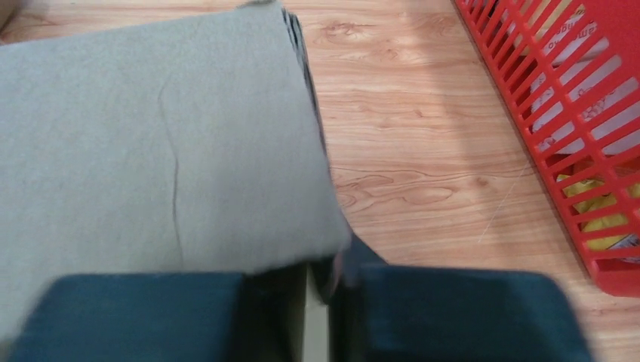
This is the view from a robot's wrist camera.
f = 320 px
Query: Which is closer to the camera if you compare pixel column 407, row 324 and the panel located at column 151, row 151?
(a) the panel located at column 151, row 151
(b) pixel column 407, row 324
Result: (b)
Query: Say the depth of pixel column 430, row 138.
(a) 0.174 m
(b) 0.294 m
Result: (b)
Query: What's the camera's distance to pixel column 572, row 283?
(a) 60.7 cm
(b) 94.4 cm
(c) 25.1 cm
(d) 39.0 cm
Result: (c)
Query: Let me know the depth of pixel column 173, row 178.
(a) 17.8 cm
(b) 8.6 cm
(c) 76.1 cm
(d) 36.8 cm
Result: (b)
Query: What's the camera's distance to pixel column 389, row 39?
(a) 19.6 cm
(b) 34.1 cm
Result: (b)
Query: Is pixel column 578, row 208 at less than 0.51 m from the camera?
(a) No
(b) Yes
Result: (b)
